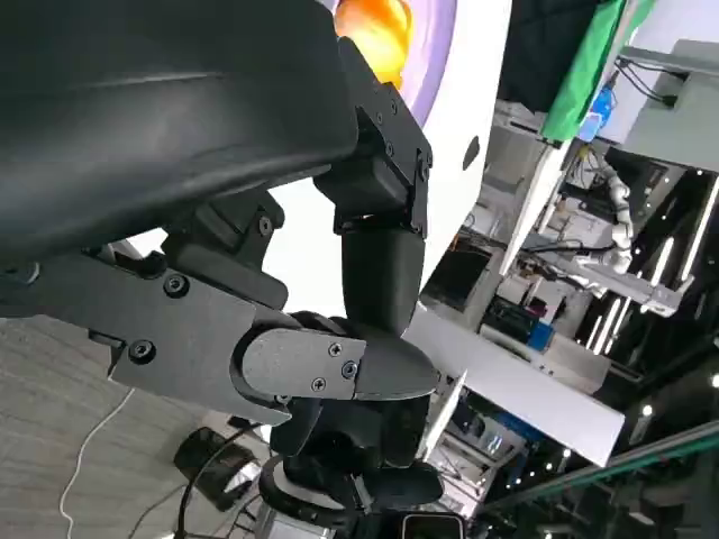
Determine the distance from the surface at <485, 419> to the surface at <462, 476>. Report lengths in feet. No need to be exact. The distance of the surface at <485, 419> from the surface at <462, 476> is about 2 ft.
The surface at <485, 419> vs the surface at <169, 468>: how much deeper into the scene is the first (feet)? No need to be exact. The range offset of the surface at <485, 419> beyond the surface at <169, 468> is 9 ft.
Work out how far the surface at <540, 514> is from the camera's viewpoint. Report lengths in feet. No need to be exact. The camera sees the surface at <540, 514> at a depth of 15 ft.
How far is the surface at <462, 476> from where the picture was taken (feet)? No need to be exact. The camera is separated from the surface at <462, 476> by 16 ft.
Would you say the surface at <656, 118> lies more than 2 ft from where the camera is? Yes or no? yes
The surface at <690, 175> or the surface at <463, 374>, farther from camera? Of the surface at <690, 175> and the surface at <463, 374>, the one with the larger depth is the surface at <690, 175>.
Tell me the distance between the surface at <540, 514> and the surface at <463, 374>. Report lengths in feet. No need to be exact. A straight line from the surface at <540, 514> to the surface at <463, 374> would be 9 ft long.
